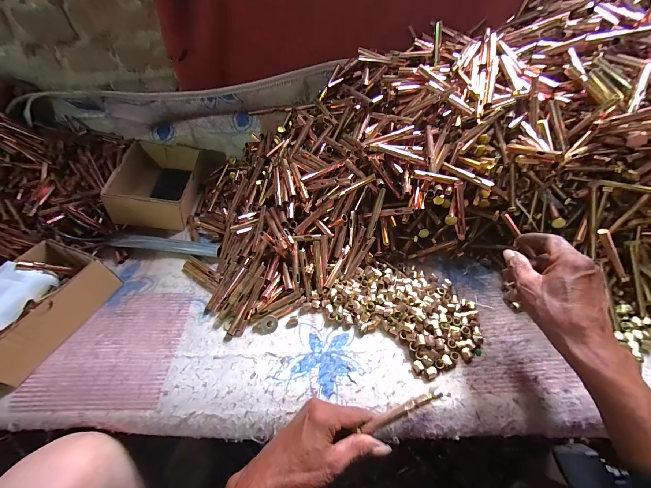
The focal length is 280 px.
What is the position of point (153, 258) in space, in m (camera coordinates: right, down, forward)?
(-0.316, 0.027, 0.507)

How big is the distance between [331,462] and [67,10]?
877 mm

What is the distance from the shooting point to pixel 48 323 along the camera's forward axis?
38.2 cm

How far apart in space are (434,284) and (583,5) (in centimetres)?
50.2

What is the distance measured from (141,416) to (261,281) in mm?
226

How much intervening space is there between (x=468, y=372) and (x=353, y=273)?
0.679 feet

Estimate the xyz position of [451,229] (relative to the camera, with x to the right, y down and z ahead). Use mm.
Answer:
(220, -26, 482)

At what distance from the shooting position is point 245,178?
0.53m

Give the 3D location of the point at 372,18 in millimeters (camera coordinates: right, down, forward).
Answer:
(107, -511, 625)

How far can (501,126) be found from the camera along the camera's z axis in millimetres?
428

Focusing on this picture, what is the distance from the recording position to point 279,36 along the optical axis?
56.6 centimetres

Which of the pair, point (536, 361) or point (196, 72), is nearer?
point (536, 361)

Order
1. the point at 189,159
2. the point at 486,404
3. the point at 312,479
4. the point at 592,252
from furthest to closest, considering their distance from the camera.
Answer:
the point at 189,159
the point at 592,252
the point at 486,404
the point at 312,479

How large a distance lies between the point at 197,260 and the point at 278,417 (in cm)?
30.0

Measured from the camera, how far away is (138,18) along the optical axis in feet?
1.80

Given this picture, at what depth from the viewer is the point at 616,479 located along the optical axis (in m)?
0.22

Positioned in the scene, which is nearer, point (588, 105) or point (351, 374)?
point (351, 374)

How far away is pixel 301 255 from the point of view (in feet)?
1.48

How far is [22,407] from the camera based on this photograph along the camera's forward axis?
361 millimetres

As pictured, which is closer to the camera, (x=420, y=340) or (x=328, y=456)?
(x=328, y=456)

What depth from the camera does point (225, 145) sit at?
2.302 feet

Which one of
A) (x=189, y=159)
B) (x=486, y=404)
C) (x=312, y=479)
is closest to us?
(x=312, y=479)

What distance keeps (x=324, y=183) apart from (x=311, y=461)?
1.202 ft
